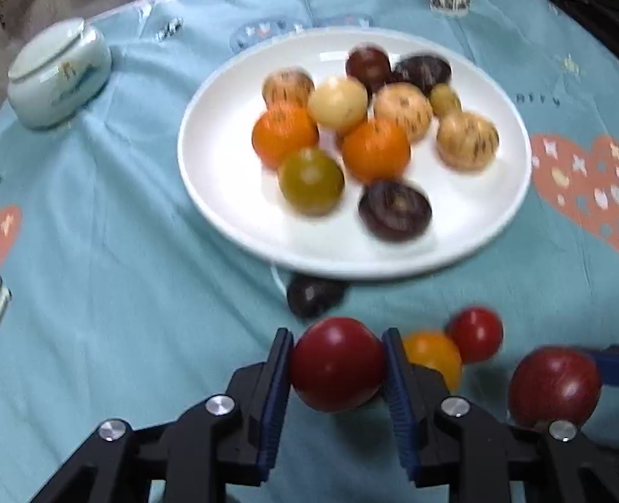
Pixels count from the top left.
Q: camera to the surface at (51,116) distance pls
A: 30.1 cm or so.
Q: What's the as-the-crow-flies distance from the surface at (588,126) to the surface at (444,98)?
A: Just about 17.2 cm.
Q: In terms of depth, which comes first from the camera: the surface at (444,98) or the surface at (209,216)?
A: The surface at (209,216), I think.
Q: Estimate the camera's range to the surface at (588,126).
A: Maybe 26.6 cm.
